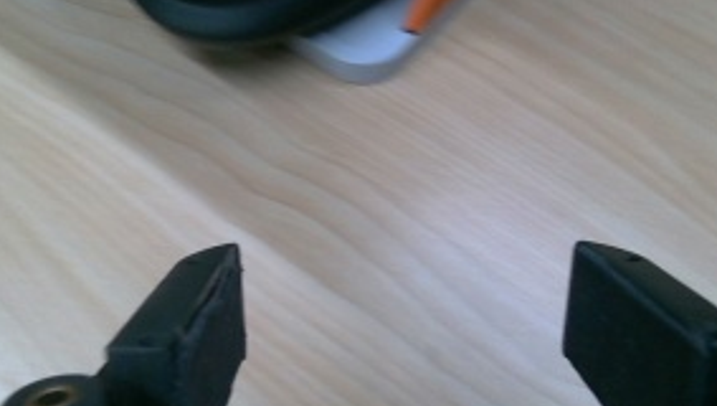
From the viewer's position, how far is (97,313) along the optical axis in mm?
199

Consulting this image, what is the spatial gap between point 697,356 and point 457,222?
0.15 metres

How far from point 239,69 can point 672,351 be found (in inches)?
8.68

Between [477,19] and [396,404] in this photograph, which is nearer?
[396,404]

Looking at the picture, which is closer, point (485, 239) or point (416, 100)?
point (485, 239)

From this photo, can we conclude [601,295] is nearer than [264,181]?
Yes

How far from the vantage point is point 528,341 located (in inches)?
7.66

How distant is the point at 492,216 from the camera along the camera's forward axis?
0.22 m

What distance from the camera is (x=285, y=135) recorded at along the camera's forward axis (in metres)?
0.24

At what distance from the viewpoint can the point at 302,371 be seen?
18.8 cm

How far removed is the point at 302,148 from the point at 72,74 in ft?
0.37

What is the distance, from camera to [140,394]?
67 mm

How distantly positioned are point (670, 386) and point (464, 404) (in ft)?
0.39

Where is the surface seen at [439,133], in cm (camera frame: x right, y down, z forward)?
(3.5, -2.9, 23.8)

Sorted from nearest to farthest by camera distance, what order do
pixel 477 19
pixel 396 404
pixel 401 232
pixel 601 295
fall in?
pixel 601 295, pixel 396 404, pixel 401 232, pixel 477 19

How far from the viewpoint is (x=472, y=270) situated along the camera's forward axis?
207 mm

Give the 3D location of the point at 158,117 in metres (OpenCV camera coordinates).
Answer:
(-0.086, -0.036, 0.241)

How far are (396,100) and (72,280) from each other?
150mm

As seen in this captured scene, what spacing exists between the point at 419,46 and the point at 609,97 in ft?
0.29

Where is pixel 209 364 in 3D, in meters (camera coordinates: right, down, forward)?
(-0.021, 0.023, 0.078)

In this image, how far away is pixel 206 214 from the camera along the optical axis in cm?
21.8

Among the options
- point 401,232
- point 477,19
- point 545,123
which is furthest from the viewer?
point 477,19

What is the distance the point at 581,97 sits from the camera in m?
0.25
